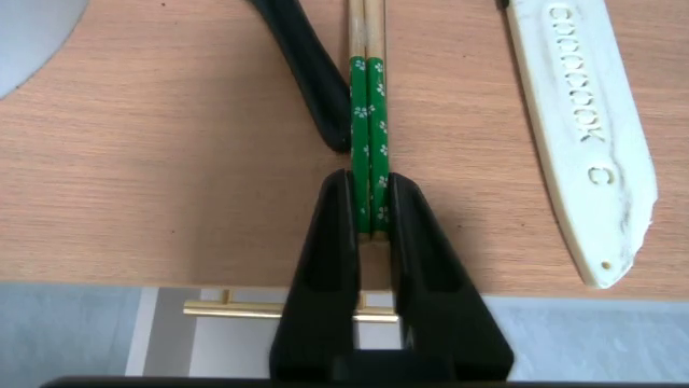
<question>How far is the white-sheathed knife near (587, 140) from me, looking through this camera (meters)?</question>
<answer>About 0.155 m.</answer>
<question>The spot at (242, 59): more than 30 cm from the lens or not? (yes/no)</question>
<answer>No.</answer>
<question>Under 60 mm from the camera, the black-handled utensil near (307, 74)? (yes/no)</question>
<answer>No.</answer>
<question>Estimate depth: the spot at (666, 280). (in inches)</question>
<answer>The camera is 6.0 in from the spot at (666, 280).</answer>
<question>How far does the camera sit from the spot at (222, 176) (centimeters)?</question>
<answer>14.8 cm.</answer>
